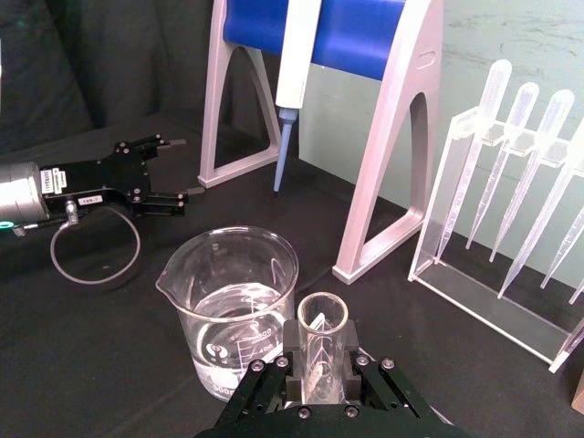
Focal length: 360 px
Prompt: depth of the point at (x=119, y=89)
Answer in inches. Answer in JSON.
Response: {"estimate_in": 29.2}

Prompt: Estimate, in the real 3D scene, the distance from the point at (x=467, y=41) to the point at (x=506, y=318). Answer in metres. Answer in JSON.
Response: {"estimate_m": 0.503}

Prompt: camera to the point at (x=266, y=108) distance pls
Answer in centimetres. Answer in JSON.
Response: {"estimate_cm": 57.9}

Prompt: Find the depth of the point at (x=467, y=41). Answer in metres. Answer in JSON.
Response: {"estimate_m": 0.627}

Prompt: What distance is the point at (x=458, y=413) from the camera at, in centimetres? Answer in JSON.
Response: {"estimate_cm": 29.0}

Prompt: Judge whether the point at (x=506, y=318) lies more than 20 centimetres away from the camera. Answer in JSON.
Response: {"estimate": true}

